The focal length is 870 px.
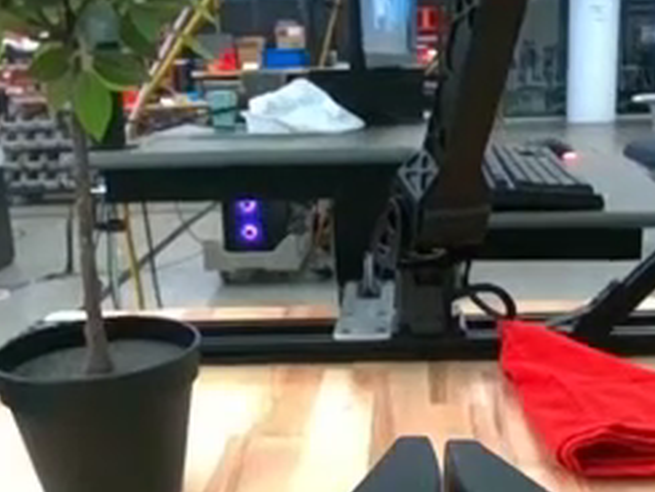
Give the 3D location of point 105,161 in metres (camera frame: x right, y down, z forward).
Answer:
(-0.285, -0.106, 1.142)

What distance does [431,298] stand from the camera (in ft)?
2.48

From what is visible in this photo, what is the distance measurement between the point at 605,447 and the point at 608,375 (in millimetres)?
108

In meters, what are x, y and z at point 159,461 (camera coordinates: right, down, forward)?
(-0.100, 0.129, 0.510)

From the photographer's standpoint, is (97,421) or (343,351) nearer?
(97,421)

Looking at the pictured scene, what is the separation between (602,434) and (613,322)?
9.33 inches

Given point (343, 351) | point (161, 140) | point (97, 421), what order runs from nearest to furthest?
point (97, 421), point (343, 351), point (161, 140)

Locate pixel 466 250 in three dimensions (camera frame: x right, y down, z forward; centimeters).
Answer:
(12.0, 0.5, 74.6)

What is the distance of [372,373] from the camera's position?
723 millimetres

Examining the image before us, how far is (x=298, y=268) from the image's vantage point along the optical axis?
140.58 inches

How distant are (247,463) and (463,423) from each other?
0.16 metres

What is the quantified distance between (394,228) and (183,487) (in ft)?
1.04

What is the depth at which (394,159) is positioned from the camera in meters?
1.06

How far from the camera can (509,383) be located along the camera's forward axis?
681 millimetres

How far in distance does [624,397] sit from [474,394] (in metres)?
0.12

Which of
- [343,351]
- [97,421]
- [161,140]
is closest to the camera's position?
[97,421]

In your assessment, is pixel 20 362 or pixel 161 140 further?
pixel 161 140

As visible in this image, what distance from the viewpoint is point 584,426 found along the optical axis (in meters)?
0.56

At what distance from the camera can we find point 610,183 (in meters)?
1.20

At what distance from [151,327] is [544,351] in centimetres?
31.4

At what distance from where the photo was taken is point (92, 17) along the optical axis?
46.3 centimetres

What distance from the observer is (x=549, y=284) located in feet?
3.17
